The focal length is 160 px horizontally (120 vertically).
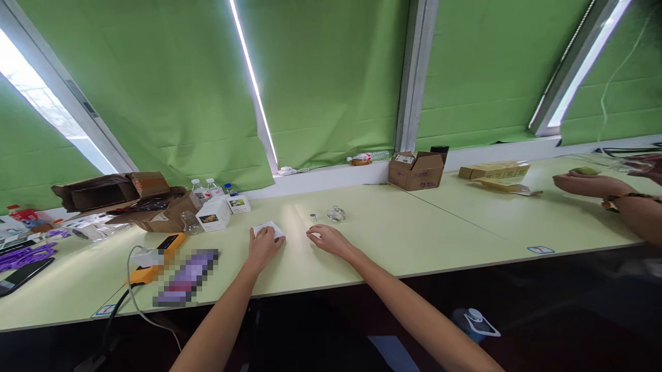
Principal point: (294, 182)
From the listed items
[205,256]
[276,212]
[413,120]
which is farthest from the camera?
[413,120]

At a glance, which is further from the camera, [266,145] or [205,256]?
[266,145]

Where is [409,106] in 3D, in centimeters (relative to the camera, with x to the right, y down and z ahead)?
(52.9, -46.4, 74.4)

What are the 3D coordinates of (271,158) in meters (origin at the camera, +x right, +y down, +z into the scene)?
(-0.117, -0.167, 0.838)

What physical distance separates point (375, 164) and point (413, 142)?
0.267 metres

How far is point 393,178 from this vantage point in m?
0.802

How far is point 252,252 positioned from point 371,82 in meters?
0.978

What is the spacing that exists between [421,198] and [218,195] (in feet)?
2.972

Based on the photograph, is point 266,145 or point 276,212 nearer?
point 276,212

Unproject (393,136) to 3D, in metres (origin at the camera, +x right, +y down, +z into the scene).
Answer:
(0.528, -0.321, 0.856)

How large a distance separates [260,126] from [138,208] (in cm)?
67.1

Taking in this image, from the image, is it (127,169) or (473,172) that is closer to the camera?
(473,172)

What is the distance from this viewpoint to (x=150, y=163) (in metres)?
0.777

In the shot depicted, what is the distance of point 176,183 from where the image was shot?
877 mm

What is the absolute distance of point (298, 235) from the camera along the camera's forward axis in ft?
1.744

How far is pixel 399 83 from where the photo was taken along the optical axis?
72.6 cm

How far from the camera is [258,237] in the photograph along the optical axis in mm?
465

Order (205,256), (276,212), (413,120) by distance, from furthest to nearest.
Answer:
(413,120) > (276,212) > (205,256)

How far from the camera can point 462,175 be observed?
793 mm

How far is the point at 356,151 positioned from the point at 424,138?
0.355 m

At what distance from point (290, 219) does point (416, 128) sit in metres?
0.849

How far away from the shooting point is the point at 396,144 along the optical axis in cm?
87.7

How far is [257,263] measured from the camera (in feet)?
1.262
